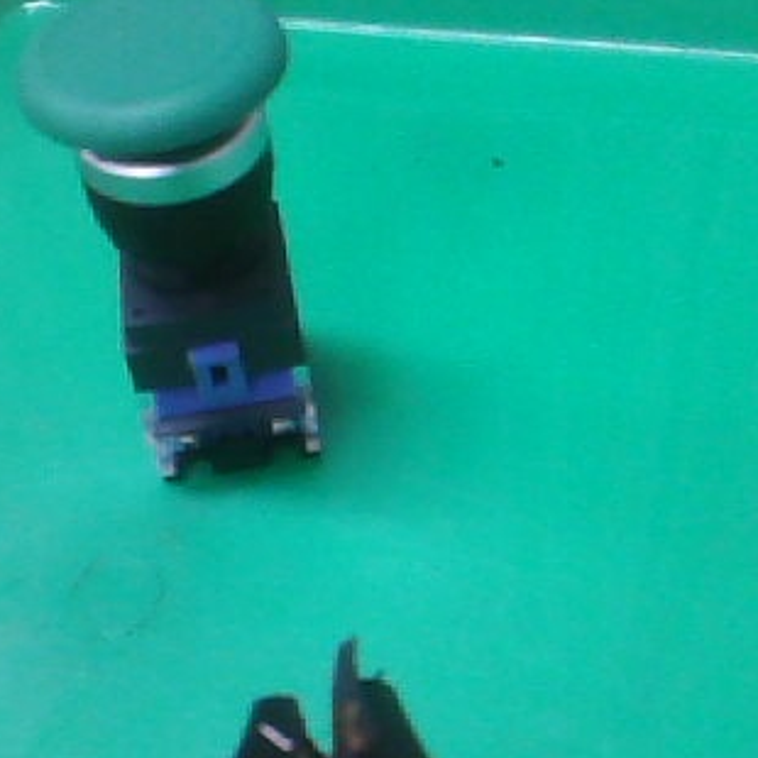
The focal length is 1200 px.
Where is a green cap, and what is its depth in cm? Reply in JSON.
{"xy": [152, 67], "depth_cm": 16.4}
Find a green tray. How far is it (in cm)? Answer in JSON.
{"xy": [651, 179], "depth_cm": 25.5}
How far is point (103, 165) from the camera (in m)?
0.17
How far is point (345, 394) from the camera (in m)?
0.22
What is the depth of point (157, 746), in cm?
18.0
